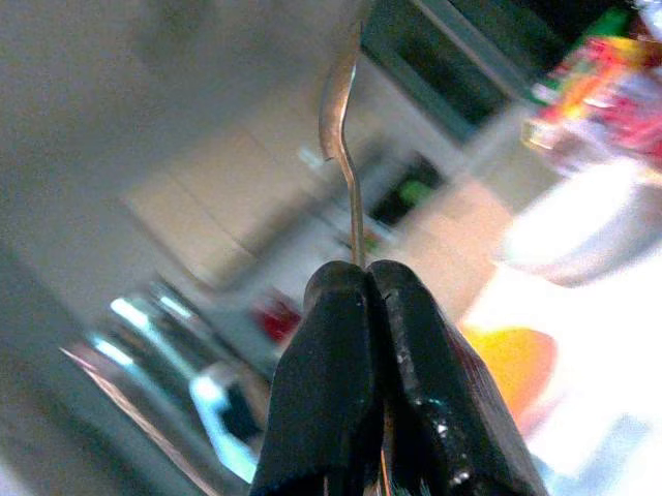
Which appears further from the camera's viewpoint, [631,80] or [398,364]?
[631,80]

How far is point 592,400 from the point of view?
30.3cm

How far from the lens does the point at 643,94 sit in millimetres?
433

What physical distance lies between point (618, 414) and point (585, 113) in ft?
1.115

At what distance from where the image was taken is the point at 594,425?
282 millimetres

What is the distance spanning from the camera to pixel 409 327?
6.7 centimetres

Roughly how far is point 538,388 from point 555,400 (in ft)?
0.049

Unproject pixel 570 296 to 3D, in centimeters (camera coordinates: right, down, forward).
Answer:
(23.6, 5.1, 40.3)

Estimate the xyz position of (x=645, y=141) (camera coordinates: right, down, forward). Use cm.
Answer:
(32.0, -10.3, 41.8)

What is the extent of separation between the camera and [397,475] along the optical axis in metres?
0.064

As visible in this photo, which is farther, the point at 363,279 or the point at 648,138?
the point at 648,138

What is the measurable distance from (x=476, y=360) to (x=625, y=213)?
1.220 ft

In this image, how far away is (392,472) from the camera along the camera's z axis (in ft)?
0.213

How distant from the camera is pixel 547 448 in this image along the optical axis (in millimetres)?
298

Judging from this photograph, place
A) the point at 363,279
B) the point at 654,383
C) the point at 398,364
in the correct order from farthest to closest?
the point at 654,383, the point at 363,279, the point at 398,364

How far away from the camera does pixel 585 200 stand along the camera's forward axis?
47.1 centimetres

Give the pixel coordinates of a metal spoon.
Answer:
[341,103]

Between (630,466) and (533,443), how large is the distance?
0.083 meters
